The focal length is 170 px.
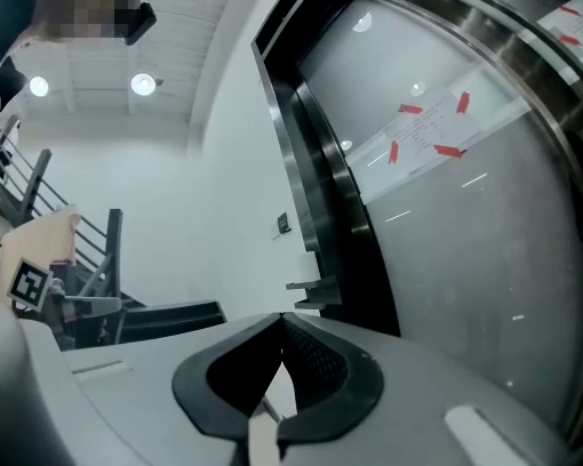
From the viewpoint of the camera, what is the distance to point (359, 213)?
2.315ft

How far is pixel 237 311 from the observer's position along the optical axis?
1529 mm

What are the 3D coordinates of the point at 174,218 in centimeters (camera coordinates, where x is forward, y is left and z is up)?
(311.9, 241.6, 28.6)

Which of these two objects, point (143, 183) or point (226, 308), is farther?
point (143, 183)

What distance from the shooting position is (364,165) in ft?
2.232

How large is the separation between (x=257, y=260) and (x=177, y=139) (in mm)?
4519

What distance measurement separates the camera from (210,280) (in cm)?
252.2

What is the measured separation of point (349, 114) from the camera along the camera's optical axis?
0.708 metres

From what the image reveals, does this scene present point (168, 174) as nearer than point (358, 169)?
No

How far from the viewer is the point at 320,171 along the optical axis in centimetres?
76.6

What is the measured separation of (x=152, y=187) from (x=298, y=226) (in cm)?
386.8

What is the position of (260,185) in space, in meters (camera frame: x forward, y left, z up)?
(1.072, 0.201, 0.306)

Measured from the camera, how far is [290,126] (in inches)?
30.64

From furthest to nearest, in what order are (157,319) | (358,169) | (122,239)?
(122,239)
(157,319)
(358,169)

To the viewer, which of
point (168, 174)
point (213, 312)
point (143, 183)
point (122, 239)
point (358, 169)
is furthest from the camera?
point (168, 174)

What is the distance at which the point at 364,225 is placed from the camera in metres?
0.688

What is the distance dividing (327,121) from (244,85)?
4.258 ft

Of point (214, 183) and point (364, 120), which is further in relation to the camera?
point (214, 183)

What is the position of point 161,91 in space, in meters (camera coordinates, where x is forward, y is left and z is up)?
(2.952, 3.291, 3.629)

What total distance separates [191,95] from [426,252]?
560.7cm

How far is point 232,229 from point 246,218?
34.0 cm

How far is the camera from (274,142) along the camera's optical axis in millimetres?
919

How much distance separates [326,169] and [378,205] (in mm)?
307
